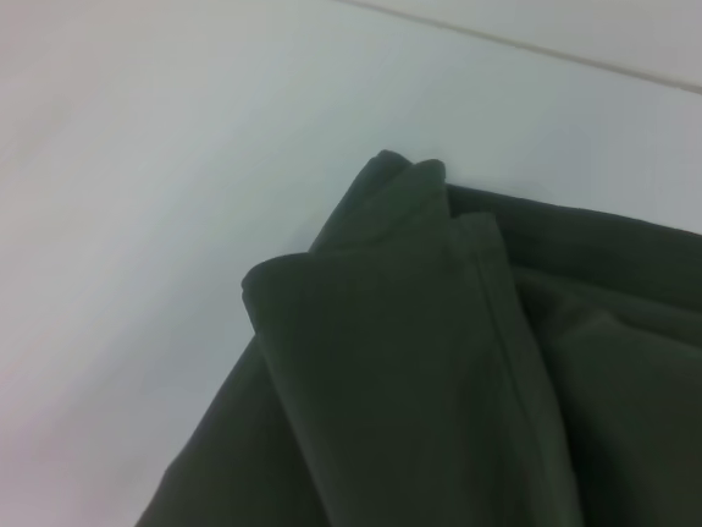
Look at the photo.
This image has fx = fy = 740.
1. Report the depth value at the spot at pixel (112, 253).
0.388m
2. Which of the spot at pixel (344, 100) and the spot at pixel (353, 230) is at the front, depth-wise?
the spot at pixel (353, 230)
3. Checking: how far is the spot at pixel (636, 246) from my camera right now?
0.296m
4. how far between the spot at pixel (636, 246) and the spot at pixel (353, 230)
0.117m
